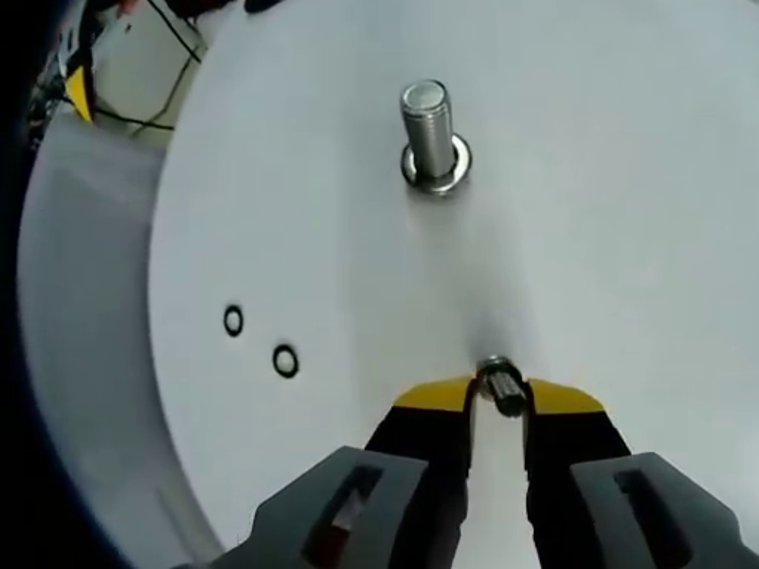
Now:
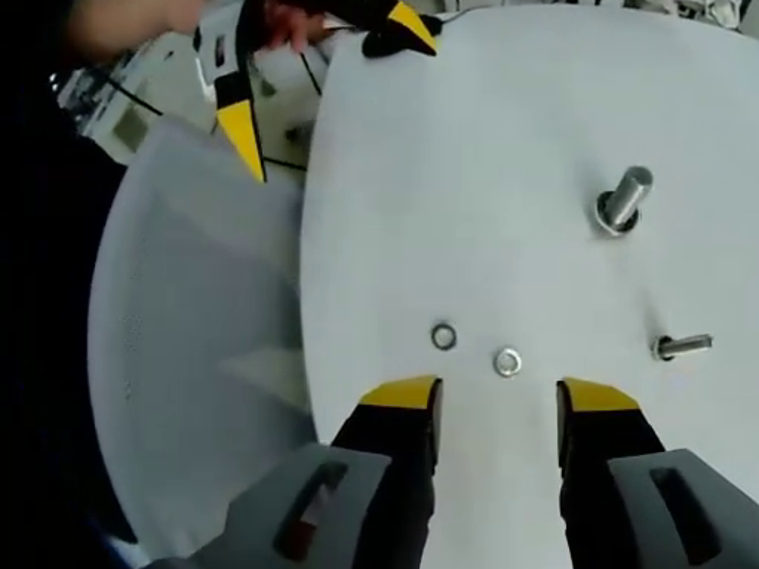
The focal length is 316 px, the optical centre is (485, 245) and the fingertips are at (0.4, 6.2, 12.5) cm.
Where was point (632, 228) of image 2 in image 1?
[467, 186]
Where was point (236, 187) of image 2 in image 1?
[109, 164]
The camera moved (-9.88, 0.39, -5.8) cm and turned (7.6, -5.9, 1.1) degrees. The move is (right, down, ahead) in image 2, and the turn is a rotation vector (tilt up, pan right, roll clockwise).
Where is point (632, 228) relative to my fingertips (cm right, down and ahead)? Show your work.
Match in image 1: (467, 186)
Lens distortion: too large to triangulate
Estimated depth ~ 21.1 cm
Right of the camera ~ 10.7 cm
Down from the camera ~ -1.2 cm
Offset = (right, down, depth) - fingertips = (10.7, -1.2, 21.1) - (0.4, 6.2, 12.5) = (10.3, -7.4, 8.6) cm
Between the fingers? no
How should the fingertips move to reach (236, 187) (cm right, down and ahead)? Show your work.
Match in image 1: (109, 164)
Lens distortion: too large to triangulate
Estimated depth ~ 21.0 cm
Right of the camera ~ -21.9 cm
Down from the camera ~ -5.1 cm
Offset = (right, down, depth) - fingertips = (-21.9, -5.1, 21.0) - (0.4, 6.2, 12.5) = (-22.3, -11.3, 8.5) cm
Between the fingers? no
